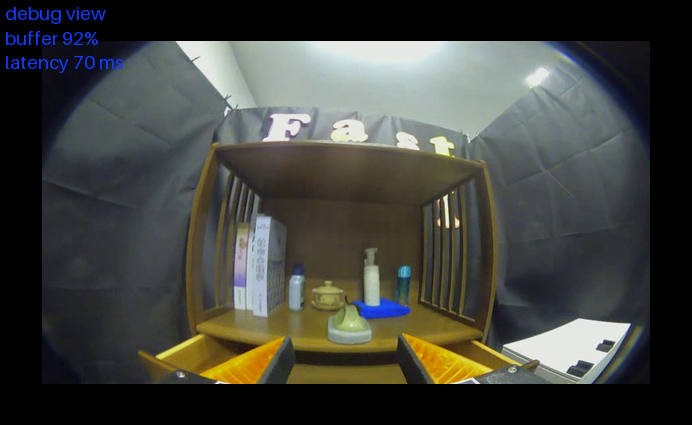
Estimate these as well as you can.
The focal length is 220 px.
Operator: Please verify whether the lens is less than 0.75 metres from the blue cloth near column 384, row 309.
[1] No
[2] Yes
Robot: 2
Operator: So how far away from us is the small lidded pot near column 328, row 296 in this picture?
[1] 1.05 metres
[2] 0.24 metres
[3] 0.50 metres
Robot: 3
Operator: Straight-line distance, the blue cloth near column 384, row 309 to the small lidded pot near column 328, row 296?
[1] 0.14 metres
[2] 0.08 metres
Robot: 1
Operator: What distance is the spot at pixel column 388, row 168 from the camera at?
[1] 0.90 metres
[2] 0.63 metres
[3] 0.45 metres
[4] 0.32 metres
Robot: 3
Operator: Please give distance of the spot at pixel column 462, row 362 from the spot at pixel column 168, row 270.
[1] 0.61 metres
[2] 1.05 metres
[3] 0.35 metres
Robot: 2
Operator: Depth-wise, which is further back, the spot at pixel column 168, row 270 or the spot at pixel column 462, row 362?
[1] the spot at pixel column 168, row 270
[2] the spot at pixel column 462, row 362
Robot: 1
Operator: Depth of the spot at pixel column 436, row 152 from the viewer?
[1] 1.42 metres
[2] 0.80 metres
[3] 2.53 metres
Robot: 1
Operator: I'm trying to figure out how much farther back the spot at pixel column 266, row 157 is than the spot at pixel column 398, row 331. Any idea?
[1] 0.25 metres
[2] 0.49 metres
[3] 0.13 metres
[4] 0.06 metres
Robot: 4
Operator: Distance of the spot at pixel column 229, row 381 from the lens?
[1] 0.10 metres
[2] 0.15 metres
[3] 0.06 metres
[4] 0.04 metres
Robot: 3
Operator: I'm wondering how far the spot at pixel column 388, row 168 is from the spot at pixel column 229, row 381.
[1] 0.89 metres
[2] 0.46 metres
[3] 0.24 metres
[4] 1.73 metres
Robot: 2
